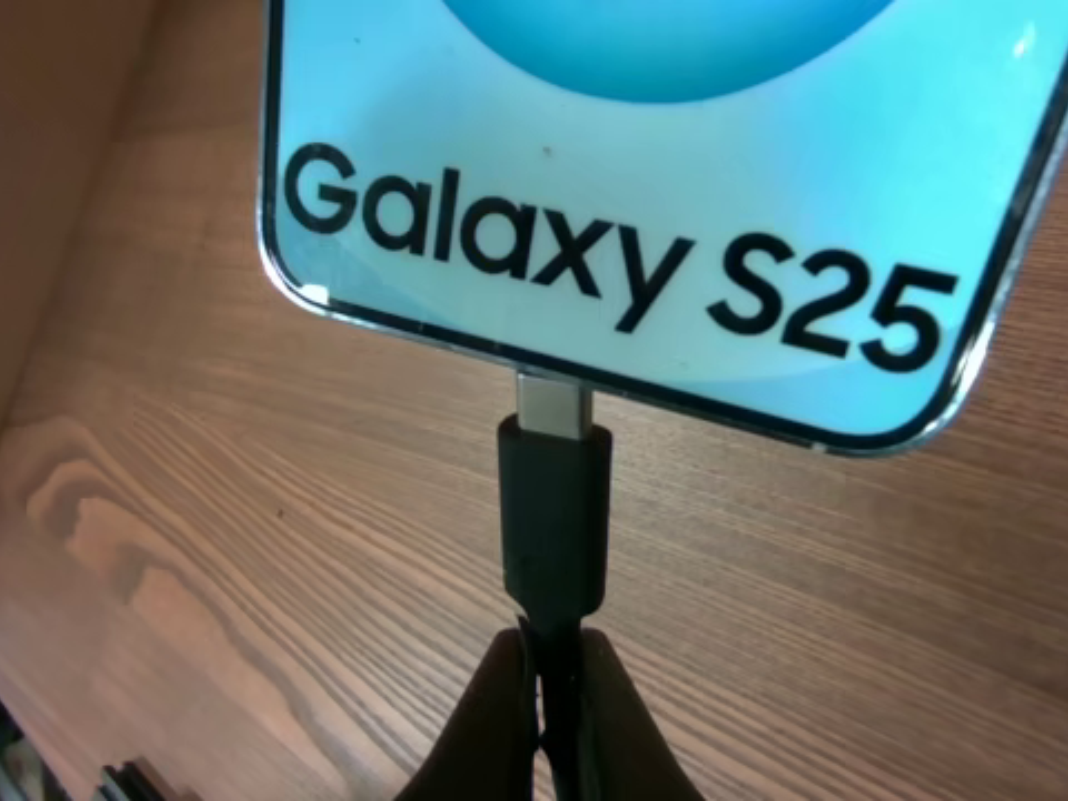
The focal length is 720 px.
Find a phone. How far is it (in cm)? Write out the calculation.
Position in the image: (681, 201)
Opposite edges: (261, 226), (1031, 226)
Size in the image = 1031 - 261 = 770 px
Actual size ≈ 7.0 cm
Depth = focal length × actual size / size in the image = 720 × 7.0 / 770 = 6.5 cm
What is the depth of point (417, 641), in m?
0.38
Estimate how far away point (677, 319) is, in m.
0.07
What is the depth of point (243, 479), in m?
0.49
